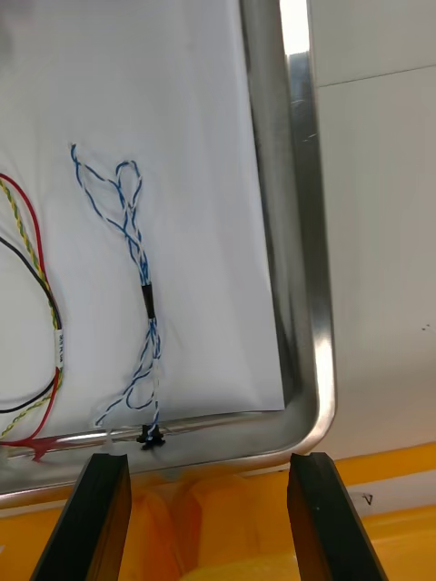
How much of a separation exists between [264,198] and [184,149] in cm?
4.7

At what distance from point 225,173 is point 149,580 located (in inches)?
8.49

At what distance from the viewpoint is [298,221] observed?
16.5 cm

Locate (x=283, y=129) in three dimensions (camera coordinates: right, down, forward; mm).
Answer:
(32, -69, 154)

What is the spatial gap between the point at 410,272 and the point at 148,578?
22.0cm

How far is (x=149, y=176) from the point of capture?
0.586ft

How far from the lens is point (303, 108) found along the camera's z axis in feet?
0.482

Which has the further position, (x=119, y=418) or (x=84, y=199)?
(x=119, y=418)

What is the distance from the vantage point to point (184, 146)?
17.5cm

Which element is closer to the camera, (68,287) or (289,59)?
(289,59)

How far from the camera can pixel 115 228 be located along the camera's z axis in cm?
18.6

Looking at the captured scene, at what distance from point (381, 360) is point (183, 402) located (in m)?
0.125

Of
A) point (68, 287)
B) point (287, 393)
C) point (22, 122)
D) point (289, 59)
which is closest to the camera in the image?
point (289, 59)

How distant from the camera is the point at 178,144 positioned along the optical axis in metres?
0.175

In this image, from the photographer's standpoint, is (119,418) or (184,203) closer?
(184,203)

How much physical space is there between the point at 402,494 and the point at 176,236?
0.643ft

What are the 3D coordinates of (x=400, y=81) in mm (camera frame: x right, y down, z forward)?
(92, -102, 172)

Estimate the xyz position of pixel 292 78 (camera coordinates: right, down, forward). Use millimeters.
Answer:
(33, -85, 143)

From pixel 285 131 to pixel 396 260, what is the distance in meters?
0.101

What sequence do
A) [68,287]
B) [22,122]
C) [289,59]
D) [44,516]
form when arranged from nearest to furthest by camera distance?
[289,59], [22,122], [68,287], [44,516]

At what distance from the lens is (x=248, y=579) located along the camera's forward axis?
17.4 cm

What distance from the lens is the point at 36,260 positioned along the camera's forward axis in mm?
190

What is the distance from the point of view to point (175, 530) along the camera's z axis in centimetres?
22.5
